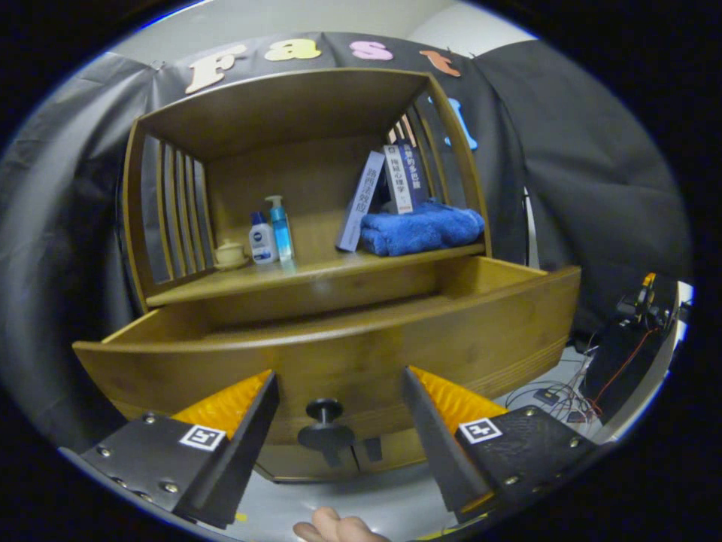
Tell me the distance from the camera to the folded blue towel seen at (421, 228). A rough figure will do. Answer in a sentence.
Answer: The camera is 0.32 m from the folded blue towel seen at (421, 228).
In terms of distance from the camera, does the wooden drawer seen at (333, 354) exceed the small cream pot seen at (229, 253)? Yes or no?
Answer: no
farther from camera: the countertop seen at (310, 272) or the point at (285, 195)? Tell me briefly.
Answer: the point at (285, 195)
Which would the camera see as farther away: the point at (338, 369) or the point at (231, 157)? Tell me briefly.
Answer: Farther: the point at (231, 157)
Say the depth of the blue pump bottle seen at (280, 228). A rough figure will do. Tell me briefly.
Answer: Looks like 0.56 m.
